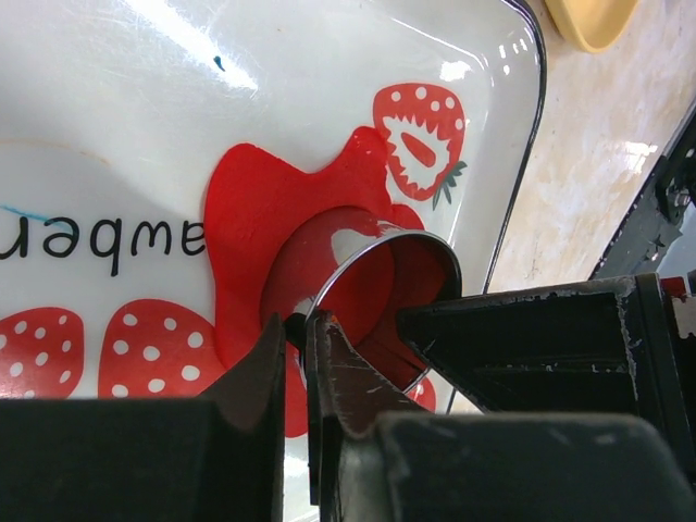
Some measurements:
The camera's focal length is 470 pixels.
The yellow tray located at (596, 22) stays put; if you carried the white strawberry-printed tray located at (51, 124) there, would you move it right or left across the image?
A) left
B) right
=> B) right
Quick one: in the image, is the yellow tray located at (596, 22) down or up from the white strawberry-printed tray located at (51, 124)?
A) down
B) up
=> B) up
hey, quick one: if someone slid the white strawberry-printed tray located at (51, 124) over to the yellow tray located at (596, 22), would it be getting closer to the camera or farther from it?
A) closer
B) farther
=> B) farther
